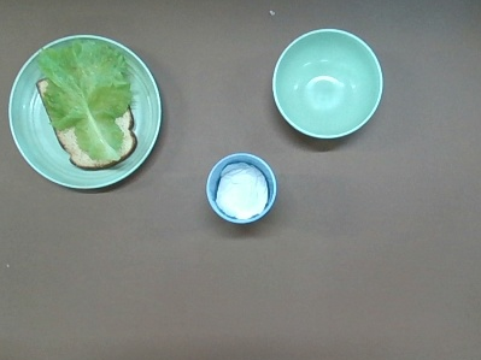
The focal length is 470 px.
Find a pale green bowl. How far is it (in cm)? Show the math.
Location: (327, 78)
Opposite edges: (273, 83), (382, 83)
Size in pixels = 382 - 273 = 109 px
Real size ≈ 13.6 cm
Distance = focal length * real size / size in pixels = 470 * 13.6 / 109 = 58.6 cm
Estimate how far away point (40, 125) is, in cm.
61.7
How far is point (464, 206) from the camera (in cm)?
62.7
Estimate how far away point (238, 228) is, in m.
0.632
